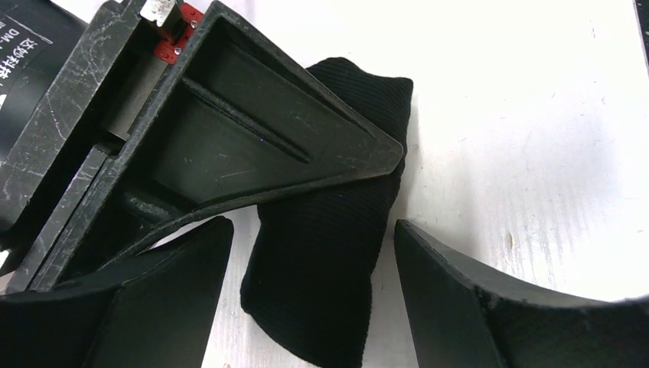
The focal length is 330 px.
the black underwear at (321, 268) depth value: 0.117 m
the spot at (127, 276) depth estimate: 0.080 m
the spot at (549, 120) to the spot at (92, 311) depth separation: 0.076 m
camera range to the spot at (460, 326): 0.076 m
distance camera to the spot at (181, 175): 0.103 m
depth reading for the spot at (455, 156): 0.148 m
